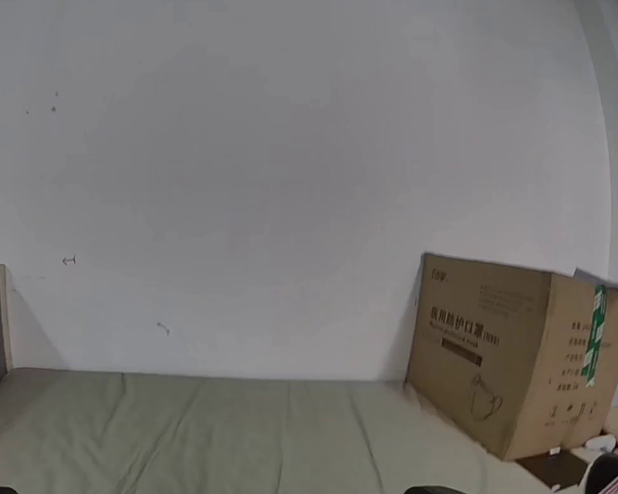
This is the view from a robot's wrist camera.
Estimate the camera's range to the spot at pixel (37,389).
79.2 cm

What's the camera depth reading for the spot at pixel (461,202)?
139.8 cm

How much distance lies between the spot at pixel (38,284) and the spot at pixel (184,190), point to point?
59.6 cm

How far does the spot at pixel (37,389) sit from the spot at pixel (90,370)?
22.9 cm

The spot at pixel (90,370) — depth?
101.4 cm

Estimate how far the spot at pixel (155,125) lies from the spot at pixel (56,234) in the physical scene.
49.4 cm

From where this photo was taken, how far away is the spot at pixel (38,284)?
96.7 cm

Estimate the distance from the camera to the spot at pixel (184,190).
111.8 cm

